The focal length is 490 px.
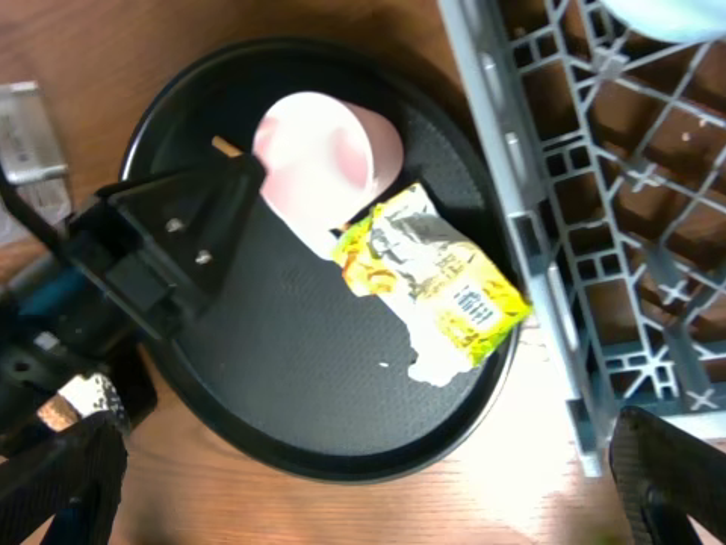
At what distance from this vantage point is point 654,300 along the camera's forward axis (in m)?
0.298

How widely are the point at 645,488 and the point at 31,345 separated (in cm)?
24.7

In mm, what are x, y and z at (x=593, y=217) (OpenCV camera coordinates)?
(139, -33, 293)

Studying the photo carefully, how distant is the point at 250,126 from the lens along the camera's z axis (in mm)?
380

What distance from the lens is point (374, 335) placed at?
0.388 metres

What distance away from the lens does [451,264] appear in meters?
0.310

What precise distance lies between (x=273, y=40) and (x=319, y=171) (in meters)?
0.122

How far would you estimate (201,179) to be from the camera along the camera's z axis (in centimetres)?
24.5

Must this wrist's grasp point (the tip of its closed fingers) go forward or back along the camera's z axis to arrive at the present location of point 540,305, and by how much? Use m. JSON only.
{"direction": "forward", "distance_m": 0.138}

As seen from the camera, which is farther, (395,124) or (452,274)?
(395,124)

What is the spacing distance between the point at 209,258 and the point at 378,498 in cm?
30.0

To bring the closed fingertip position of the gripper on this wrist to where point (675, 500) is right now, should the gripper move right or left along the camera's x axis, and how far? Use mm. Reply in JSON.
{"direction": "right", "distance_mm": 50}

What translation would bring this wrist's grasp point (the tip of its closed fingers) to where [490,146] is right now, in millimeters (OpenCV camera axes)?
(57, -92, 127)

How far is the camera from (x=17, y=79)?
1.561 feet

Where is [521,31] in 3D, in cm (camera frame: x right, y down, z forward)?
(9.3, -14.2, 28.5)

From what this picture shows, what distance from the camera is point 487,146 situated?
8.75 inches

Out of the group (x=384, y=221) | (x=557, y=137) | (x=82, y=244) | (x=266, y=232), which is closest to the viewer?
(x=82, y=244)

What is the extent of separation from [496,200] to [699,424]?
0.177m

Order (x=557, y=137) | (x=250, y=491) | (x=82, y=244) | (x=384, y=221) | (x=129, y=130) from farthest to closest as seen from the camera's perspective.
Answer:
(x=250, y=491) → (x=129, y=130) → (x=384, y=221) → (x=557, y=137) → (x=82, y=244)

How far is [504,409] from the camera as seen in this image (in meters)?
0.365

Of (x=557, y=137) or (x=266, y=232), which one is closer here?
(x=557, y=137)

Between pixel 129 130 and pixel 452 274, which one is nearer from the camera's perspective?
pixel 452 274

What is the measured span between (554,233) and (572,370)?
0.094 meters

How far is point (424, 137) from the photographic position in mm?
329

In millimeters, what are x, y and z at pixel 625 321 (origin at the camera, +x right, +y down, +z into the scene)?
(165, 31, 305)

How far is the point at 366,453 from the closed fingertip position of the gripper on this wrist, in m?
0.350

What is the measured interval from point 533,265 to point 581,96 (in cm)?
11.7
